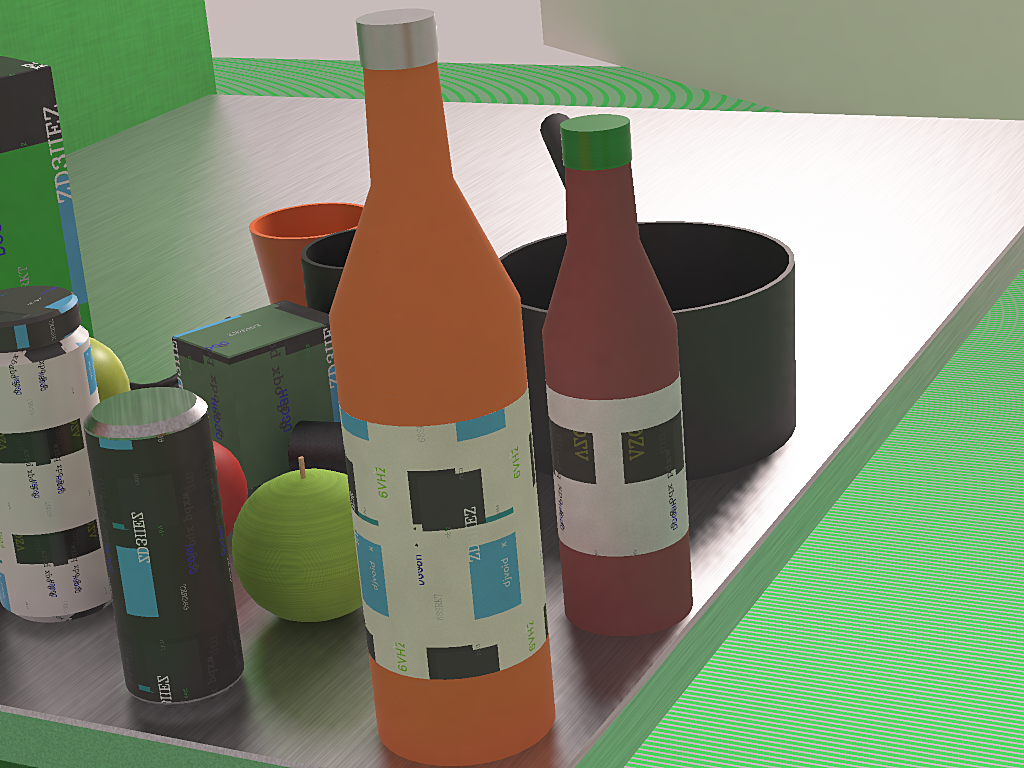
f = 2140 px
Q1. What's the length of the vector from the box located at <261, 381> to the can located at <165, 545>? Report lengths in inches. A rough figure will do. Reply in plain English.
A1. About 10 in, straight-line.

Q2. depth from camera for the can located at <165, 545>
Report lengths in inches. A rough figure will do. Reply in plain English.
A2. Looks like 36 in.

Q3. Is the point at <20, 109> set back farther from the camera than the bottle located at <614, 402>?
A3. Yes.

Q4. When you look at this picture and think about how far things are from the camera, which would you say is nearer, the point at <406, 110> or the box located at <261, 381>? Reply in plain English.
A4. The closer one is the point at <406, 110>.

Q5. delta depth the point at <308, 133> vs the point at <709, 614>? Report lengths in inches. A rough figure will do. Reply in plain English.
A5. Approximately 37 in.

Q6. please estimate depth for the point at <308, 410>
Report lengths in inches. A rough figure will do. Reply in plain English.
A6. 46 in.

